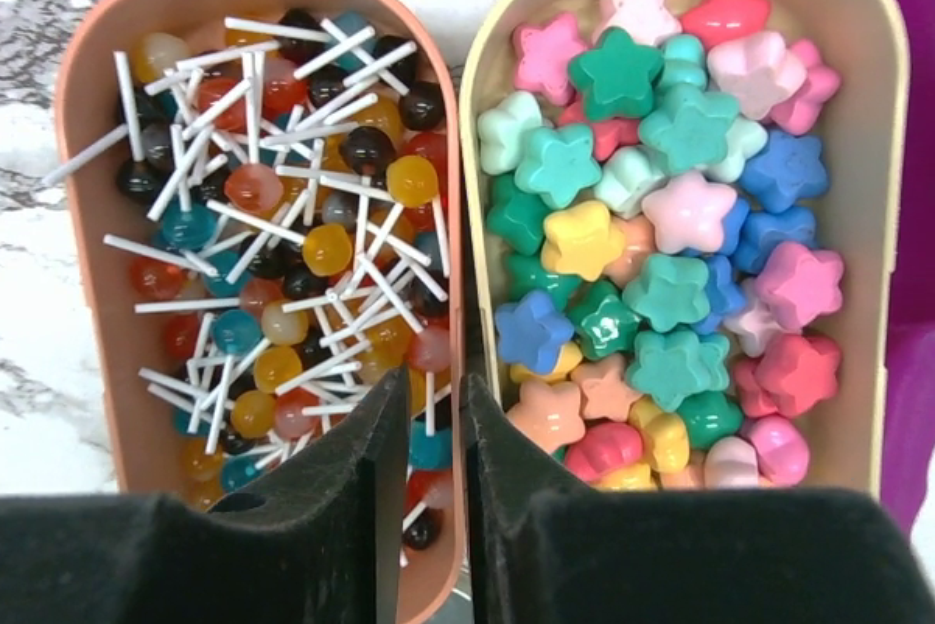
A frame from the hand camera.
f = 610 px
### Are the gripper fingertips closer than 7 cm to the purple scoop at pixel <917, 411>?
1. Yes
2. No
2

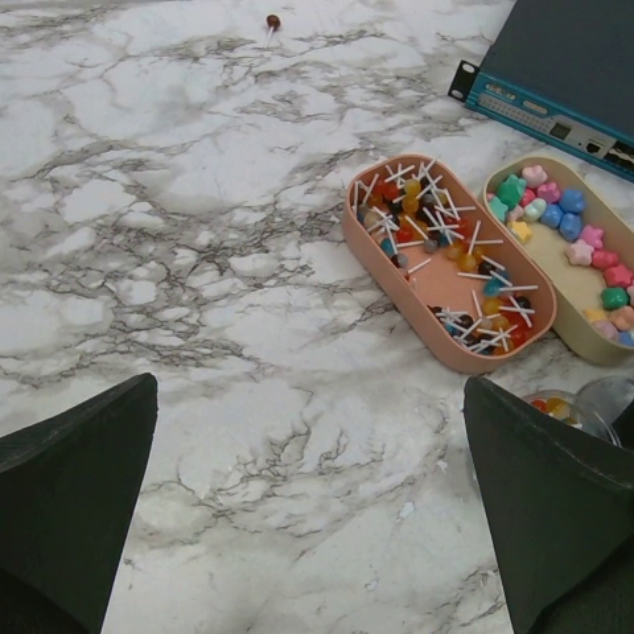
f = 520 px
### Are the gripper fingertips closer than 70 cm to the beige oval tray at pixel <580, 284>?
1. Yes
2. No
1

